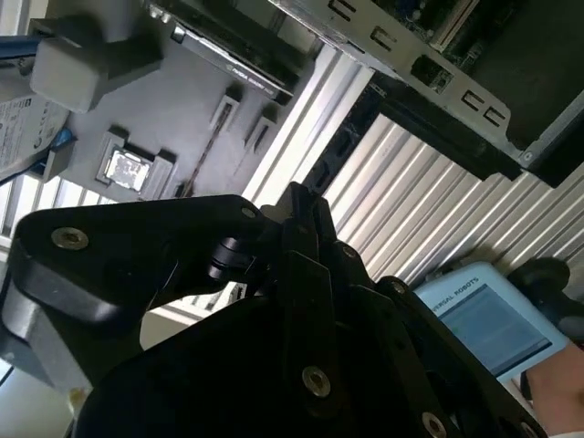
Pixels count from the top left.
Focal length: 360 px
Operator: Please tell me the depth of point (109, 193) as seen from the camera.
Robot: around 35.9 centimeters
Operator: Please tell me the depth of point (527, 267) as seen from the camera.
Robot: around 44.1 centimeters
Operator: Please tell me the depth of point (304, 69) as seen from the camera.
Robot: around 31.4 centimeters
